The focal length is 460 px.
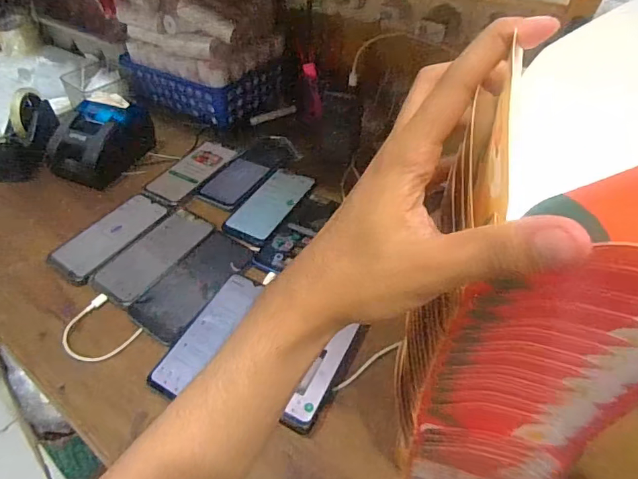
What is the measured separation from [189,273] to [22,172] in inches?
15.05

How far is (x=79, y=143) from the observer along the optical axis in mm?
697

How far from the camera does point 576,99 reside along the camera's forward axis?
240 mm

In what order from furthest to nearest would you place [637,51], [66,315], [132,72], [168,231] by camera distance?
[132,72] > [168,231] > [66,315] > [637,51]

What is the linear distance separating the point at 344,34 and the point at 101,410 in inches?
30.83

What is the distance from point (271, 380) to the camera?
0.769ft

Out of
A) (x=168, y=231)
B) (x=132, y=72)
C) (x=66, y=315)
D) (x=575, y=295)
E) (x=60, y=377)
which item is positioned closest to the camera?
(x=575, y=295)

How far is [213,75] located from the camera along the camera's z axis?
76.6cm

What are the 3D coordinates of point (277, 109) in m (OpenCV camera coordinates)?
(-0.083, -0.250, 0.860)

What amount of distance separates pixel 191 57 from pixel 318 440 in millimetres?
650

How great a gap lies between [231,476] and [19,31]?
1.228 metres

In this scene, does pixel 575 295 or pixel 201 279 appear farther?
pixel 201 279

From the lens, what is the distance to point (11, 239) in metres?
0.618

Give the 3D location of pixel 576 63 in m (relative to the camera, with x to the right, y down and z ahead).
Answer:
(0.124, -0.087, 0.233)

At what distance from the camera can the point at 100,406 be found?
1.598ft

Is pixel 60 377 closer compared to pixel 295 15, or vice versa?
pixel 60 377

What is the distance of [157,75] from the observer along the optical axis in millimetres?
850

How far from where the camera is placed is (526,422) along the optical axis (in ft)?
1.023

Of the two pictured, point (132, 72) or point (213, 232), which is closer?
point (213, 232)

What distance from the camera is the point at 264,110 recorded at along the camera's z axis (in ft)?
2.820

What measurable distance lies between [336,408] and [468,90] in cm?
36.3

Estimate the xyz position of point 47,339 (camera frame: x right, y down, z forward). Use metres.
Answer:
(-0.318, 0.117, 0.512)

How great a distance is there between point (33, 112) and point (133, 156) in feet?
0.672
